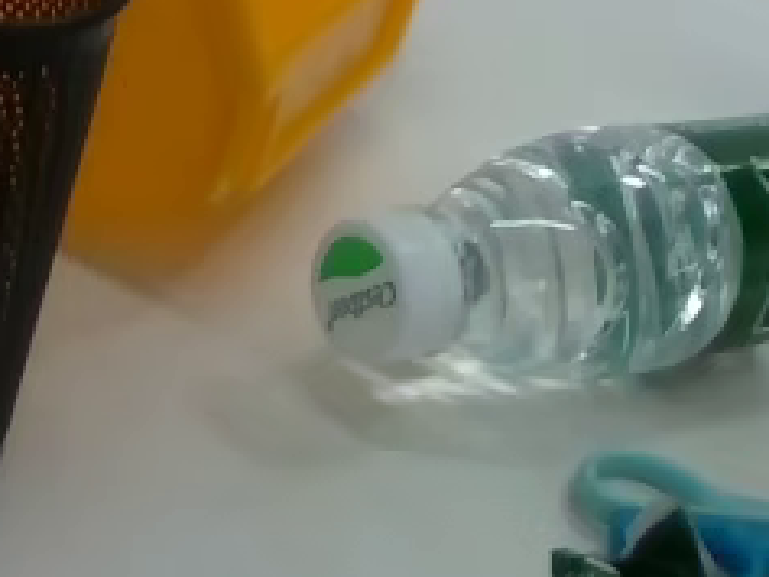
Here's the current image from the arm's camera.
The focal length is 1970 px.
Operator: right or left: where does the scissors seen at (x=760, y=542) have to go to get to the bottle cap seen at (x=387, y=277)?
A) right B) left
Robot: B) left
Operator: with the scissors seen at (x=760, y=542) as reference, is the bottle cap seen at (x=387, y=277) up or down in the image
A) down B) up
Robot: B) up
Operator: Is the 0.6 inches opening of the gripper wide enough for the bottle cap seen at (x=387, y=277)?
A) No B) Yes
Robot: A) No
